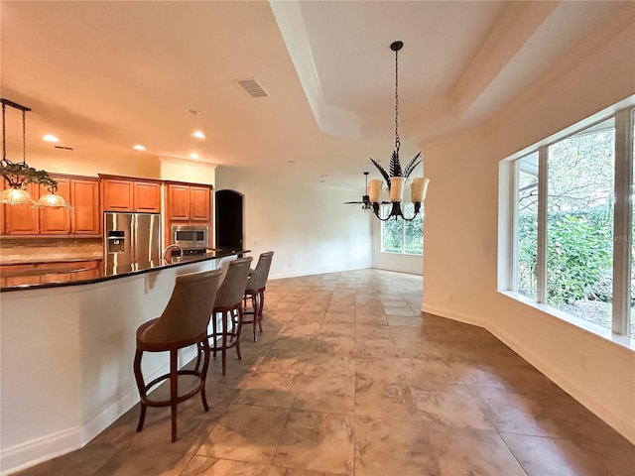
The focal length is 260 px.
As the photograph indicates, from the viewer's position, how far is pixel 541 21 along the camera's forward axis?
1849 mm

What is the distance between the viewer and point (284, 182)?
8.01 metres

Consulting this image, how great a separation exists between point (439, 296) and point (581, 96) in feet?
10.3

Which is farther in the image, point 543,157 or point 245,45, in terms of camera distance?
point 543,157

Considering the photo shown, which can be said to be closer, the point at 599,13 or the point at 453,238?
the point at 599,13

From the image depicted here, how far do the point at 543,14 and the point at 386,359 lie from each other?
10.4ft

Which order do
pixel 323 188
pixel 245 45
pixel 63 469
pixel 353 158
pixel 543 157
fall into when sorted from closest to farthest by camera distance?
pixel 63 469 < pixel 245 45 < pixel 543 157 < pixel 353 158 < pixel 323 188

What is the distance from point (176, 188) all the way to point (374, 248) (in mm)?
7270

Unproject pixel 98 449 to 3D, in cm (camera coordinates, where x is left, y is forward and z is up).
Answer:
(141, 170, -136)

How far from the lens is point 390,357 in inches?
116

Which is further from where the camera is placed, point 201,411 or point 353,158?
point 353,158

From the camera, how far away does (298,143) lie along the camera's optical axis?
437 centimetres

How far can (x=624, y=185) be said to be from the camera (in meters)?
2.02

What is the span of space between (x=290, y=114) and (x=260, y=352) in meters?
2.89

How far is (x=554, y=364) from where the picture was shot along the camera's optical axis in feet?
8.30

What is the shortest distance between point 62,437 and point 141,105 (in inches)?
123

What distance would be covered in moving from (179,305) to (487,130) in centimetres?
430

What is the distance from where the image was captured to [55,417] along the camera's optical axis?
1.68 metres

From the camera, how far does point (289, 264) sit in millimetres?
8180

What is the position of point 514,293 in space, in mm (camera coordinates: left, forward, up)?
(-2570, 3447, -719)

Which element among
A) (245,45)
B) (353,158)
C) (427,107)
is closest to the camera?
(245,45)

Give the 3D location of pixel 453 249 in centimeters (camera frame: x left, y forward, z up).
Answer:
(-219, 423, -18)

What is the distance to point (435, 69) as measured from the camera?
115 inches
